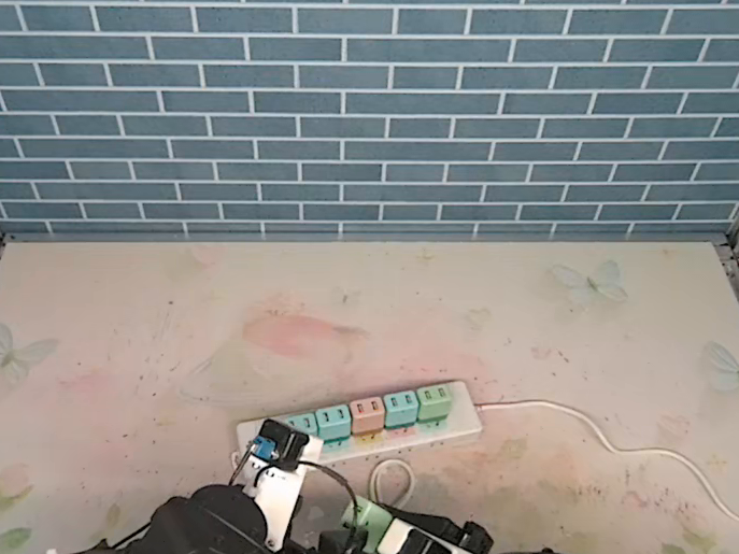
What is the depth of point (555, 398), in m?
1.06
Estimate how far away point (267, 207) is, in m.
1.23
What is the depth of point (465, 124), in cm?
111.0
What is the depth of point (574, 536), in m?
0.93
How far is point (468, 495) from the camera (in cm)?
96.6
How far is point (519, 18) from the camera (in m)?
0.98
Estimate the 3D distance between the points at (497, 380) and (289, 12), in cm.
54.8
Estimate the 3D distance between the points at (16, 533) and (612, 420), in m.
0.76
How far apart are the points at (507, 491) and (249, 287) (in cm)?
47.2
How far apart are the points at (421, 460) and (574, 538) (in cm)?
20.0
